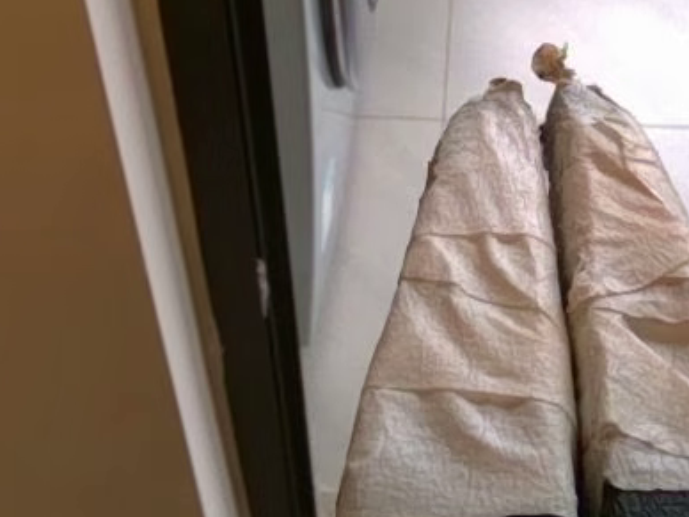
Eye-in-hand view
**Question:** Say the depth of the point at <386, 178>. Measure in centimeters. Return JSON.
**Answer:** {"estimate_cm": 153.3}

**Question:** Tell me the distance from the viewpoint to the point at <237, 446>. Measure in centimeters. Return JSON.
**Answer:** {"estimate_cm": 83.5}

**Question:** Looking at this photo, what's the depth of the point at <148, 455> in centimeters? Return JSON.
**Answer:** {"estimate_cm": 71.6}

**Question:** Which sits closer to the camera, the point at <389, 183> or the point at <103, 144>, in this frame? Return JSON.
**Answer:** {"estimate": "point at <103, 144>"}

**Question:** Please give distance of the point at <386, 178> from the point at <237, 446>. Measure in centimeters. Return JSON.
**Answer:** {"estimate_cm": 75.0}

